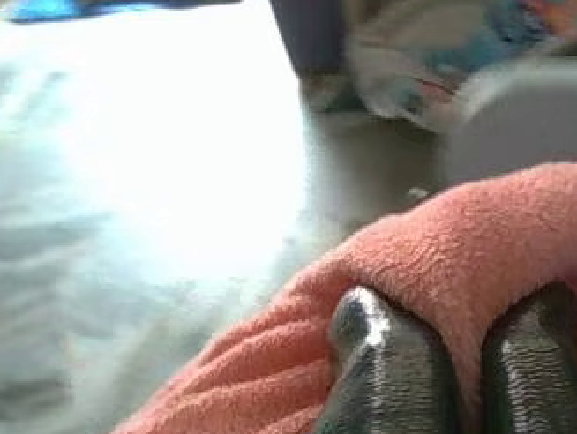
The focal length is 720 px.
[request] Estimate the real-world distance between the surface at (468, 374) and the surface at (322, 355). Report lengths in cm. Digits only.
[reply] 3.6
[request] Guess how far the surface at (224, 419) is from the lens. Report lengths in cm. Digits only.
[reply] 10.3
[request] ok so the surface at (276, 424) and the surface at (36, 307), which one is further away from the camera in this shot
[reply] surface at (36, 307)
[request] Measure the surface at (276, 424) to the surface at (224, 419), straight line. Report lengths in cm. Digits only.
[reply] 0.8
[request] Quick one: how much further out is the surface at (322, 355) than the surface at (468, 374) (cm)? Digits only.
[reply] 3.3
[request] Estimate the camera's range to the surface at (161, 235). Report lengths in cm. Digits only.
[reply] 123.4
